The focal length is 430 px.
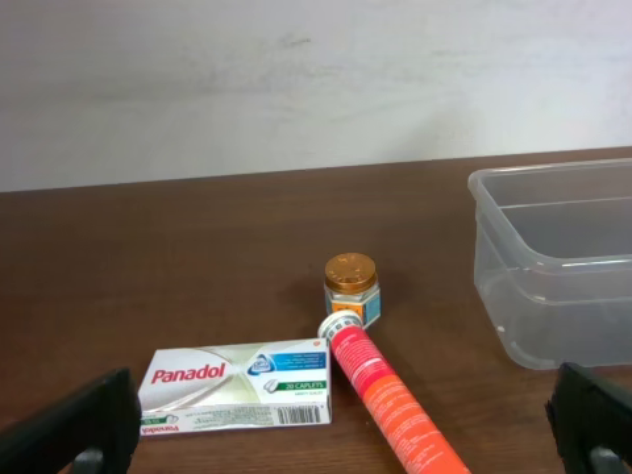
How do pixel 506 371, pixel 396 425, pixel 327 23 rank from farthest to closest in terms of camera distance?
pixel 327 23
pixel 506 371
pixel 396 425

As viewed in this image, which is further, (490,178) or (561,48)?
(561,48)

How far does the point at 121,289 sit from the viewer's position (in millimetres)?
422

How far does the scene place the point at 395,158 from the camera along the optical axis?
0.618 meters

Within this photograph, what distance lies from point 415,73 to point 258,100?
8.35 inches

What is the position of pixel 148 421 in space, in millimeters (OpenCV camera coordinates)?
(-103, 114, 269)

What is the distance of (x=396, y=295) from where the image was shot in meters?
0.369

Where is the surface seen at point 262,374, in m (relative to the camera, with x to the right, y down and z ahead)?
(-0.033, 0.087, 0.274)

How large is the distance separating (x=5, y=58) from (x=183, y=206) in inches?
11.49

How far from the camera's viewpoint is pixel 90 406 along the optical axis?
0.081 metres

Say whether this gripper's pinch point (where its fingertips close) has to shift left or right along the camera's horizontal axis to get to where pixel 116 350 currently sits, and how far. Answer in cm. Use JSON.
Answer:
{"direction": "left", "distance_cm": 16.4}

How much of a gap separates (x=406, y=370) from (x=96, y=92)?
53.8 centimetres

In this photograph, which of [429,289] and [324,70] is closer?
[429,289]

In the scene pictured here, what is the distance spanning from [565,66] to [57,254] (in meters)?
0.667

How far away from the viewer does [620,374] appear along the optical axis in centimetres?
27.1

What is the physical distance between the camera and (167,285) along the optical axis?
420mm

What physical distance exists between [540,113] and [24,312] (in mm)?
651

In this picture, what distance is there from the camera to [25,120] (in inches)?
24.02

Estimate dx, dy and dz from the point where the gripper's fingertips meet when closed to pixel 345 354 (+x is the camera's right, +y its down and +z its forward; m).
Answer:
(0.014, 0.044, 0.189)

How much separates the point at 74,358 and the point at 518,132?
0.590 metres

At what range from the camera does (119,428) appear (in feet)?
0.296

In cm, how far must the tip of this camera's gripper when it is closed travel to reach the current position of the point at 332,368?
22.2

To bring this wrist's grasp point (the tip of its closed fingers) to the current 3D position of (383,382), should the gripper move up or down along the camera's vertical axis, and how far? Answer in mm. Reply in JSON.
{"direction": "down", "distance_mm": 54}

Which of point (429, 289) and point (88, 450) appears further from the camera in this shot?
point (429, 289)

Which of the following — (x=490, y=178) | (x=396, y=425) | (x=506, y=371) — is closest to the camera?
(x=396, y=425)

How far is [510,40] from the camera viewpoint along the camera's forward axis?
52.9 centimetres

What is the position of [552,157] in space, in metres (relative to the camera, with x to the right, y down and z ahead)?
(0.337, -0.114, 0.585)
